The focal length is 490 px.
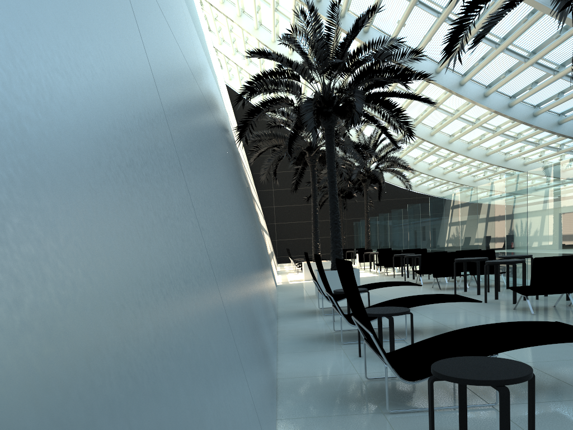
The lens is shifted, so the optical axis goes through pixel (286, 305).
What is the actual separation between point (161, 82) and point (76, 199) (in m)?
2.05

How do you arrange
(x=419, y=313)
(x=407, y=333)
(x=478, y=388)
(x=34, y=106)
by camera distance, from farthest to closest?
(x=419, y=313)
(x=407, y=333)
(x=478, y=388)
(x=34, y=106)

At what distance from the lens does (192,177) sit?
286 cm

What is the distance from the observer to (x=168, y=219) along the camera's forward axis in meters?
1.84

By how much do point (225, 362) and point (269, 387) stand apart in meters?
1.69

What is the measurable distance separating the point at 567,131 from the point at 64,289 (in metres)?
20.6

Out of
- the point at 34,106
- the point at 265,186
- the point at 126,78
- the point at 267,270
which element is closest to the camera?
the point at 34,106

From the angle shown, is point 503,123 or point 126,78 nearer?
point 126,78

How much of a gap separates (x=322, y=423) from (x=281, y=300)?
8.15 meters

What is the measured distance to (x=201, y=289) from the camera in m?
2.11

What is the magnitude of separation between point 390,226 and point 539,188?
14295 mm

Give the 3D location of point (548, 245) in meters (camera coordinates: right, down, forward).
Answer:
(5.67, -1.30, 10.54)

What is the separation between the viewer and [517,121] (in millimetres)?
17580

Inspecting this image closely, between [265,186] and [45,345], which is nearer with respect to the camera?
[45,345]

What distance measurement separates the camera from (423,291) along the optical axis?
11.6 meters

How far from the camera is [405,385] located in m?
4.32

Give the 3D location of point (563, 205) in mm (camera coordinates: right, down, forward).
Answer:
(5623, -2040, 9894)

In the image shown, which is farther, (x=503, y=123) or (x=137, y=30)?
(x=503, y=123)

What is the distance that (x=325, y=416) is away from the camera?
366 cm

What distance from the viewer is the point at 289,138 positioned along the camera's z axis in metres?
13.2

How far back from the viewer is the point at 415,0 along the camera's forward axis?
542 inches

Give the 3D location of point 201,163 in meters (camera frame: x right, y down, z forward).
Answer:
(-0.62, -1.04, 3.57)

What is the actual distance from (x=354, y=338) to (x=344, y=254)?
75.8 feet
